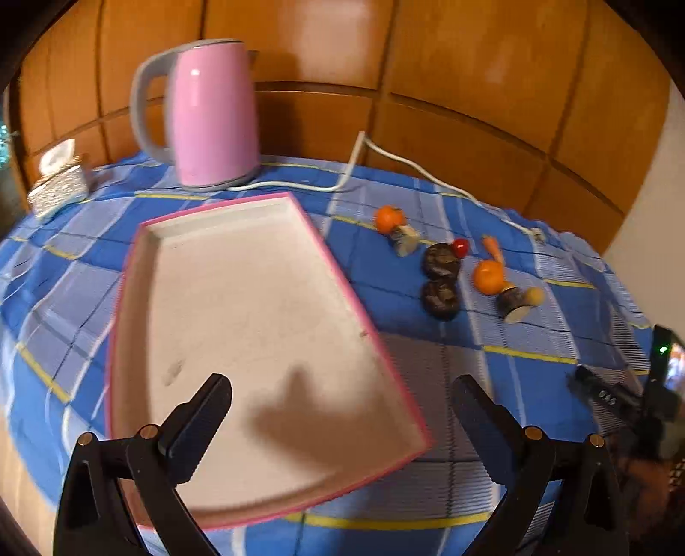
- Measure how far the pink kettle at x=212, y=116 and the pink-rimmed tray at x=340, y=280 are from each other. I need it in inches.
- 11.6 inches
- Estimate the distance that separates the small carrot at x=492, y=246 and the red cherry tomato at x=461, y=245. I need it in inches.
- 2.9 inches
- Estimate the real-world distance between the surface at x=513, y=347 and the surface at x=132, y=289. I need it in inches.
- 15.1 inches
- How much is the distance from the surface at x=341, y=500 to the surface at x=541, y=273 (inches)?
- 16.9 inches
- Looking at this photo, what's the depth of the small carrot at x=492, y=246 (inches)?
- 13.3 inches
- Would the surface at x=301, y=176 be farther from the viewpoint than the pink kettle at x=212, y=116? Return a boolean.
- true
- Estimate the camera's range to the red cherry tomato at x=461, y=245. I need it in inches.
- 12.2 inches
